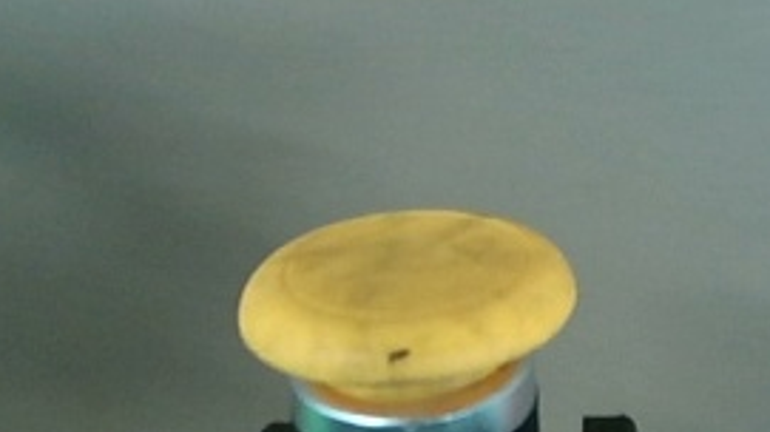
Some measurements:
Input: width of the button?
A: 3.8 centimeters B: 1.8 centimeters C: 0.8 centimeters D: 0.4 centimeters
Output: A
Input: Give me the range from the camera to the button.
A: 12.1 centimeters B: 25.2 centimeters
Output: A
